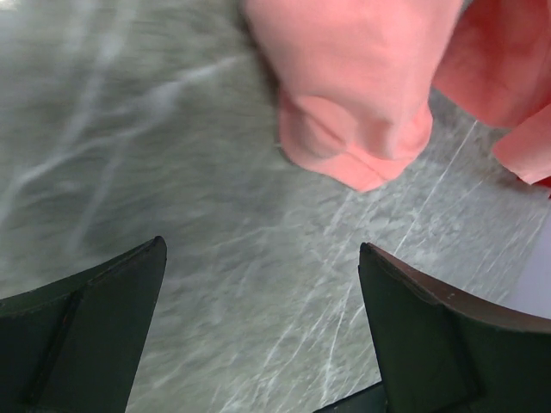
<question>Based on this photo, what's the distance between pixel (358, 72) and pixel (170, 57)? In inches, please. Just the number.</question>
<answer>3.3</answer>
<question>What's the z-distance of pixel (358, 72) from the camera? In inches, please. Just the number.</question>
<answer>5.8</answer>
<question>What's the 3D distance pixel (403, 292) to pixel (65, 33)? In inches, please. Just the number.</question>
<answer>5.8</answer>
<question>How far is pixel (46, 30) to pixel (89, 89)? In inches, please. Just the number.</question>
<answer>0.9</answer>
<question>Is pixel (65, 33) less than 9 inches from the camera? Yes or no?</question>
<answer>yes</answer>
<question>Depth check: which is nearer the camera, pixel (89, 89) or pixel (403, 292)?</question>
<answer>pixel (403, 292)</answer>
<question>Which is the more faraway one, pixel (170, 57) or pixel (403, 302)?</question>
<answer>pixel (170, 57)</answer>
